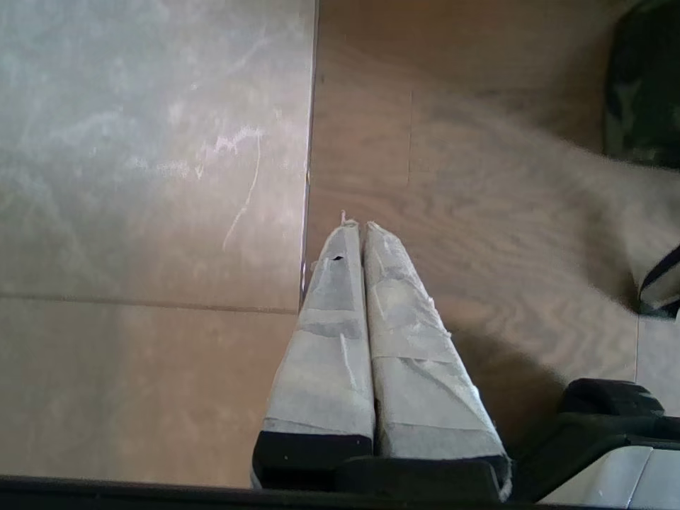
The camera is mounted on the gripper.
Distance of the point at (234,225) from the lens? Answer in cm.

58.6 cm, roughly.

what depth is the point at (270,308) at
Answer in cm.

Around 58.5 cm.

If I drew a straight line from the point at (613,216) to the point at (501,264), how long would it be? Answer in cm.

16.0 cm

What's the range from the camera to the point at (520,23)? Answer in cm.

That's 61.1 cm.

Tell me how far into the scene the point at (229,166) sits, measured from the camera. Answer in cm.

Around 58.9 cm.

